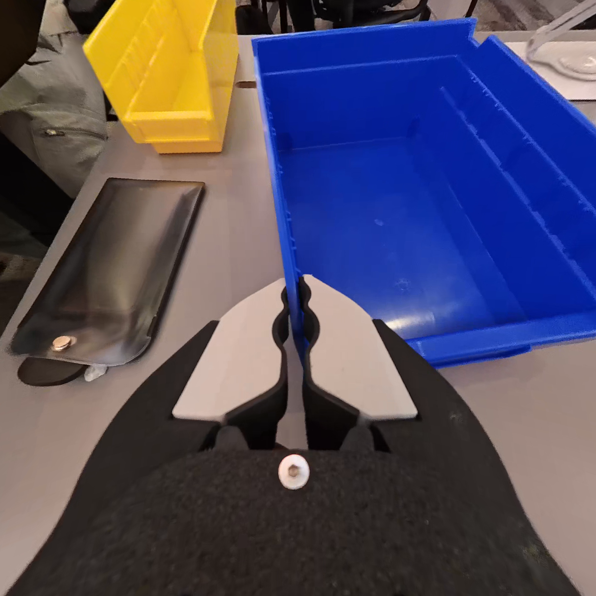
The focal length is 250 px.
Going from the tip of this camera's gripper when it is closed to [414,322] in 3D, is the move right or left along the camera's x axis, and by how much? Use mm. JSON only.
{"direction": "right", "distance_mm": 101}

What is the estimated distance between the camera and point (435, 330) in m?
0.21

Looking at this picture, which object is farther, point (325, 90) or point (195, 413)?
point (325, 90)

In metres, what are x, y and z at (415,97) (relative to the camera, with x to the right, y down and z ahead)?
(0.130, -0.221, 0.276)

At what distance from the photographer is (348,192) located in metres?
0.28

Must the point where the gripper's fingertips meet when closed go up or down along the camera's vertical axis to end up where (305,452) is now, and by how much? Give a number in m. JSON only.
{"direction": "down", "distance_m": 0.042}

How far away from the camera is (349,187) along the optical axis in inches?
11.15

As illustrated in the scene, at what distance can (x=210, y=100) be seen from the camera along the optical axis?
25.2 cm

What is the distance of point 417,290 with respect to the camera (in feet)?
0.75

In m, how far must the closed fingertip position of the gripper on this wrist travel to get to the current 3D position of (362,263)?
0.12

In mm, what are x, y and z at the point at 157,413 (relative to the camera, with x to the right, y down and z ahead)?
(-36, 29, 63)

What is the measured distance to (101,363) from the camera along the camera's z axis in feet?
0.62

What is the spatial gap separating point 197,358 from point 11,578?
8.47 inches

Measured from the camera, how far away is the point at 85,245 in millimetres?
245

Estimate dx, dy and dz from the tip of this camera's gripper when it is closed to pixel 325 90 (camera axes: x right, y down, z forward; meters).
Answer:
(0.030, -0.206, 0.116)

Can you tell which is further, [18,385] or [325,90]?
[325,90]

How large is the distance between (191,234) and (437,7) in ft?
8.21

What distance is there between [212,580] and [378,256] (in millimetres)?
240

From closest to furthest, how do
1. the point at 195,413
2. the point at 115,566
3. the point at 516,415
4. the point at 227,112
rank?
the point at 115,566, the point at 195,413, the point at 516,415, the point at 227,112

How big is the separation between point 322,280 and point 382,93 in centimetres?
21.7

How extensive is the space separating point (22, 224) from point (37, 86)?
0.49m

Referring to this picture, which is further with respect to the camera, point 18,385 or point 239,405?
point 18,385

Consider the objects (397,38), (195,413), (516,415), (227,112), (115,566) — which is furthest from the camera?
(227,112)

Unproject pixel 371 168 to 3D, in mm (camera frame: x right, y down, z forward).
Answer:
(87, -153, 295)

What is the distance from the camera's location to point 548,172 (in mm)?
186

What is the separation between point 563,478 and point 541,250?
0.522 ft

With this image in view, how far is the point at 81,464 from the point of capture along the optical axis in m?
0.17
